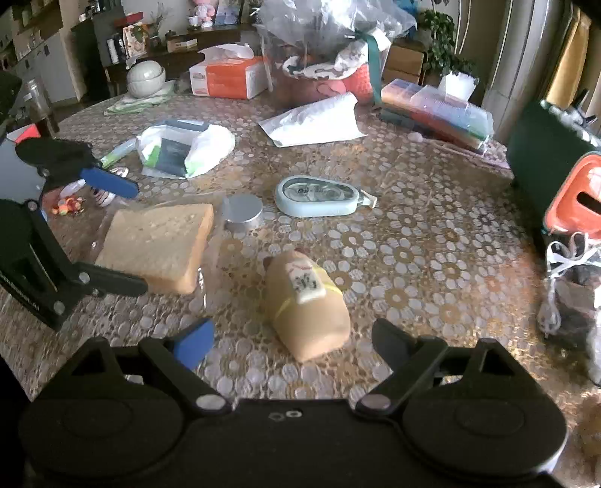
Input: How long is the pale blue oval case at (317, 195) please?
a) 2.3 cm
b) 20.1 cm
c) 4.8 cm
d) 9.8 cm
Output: d) 9.8 cm
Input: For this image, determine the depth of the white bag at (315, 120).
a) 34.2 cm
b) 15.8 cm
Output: a) 34.2 cm
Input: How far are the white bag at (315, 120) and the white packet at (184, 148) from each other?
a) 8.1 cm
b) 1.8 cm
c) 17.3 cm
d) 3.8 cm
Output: c) 17.3 cm
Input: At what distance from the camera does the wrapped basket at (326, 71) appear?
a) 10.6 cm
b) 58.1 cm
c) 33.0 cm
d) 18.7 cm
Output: c) 33.0 cm
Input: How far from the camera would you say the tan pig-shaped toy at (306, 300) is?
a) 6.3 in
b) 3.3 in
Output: a) 6.3 in
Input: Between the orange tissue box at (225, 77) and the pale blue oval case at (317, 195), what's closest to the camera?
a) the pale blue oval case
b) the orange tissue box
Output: a) the pale blue oval case
